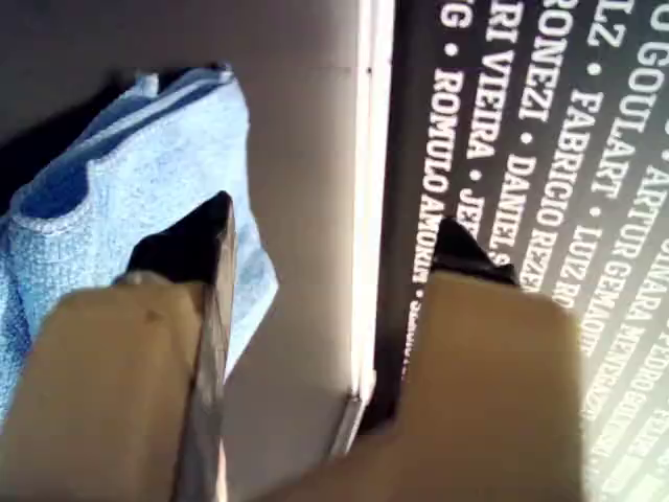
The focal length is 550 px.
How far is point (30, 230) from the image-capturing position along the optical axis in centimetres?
13.9

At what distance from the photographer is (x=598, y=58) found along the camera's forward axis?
499 mm

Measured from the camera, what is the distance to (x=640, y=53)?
0.48m

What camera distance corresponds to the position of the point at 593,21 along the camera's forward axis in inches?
18.93

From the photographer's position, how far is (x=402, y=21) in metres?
0.53
